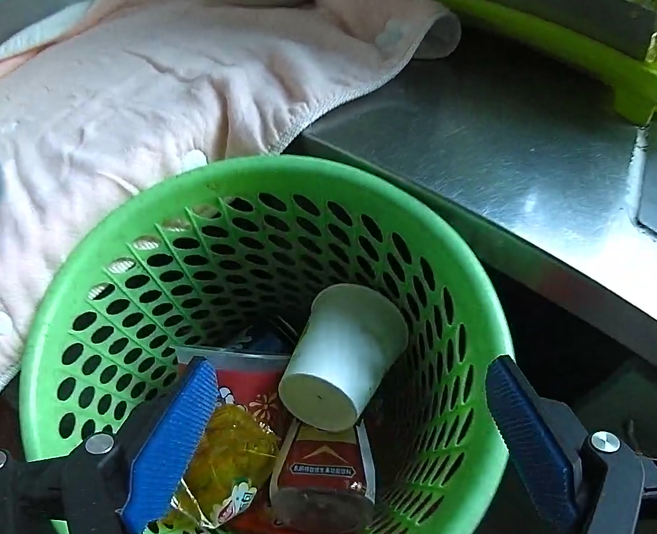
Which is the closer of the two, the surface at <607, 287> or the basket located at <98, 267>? surface at <607, 287>
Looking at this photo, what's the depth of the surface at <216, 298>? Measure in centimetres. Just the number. 33.7
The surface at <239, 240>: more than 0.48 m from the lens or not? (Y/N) N.
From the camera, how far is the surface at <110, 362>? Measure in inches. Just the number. 10.0
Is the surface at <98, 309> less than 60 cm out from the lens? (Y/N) Y.
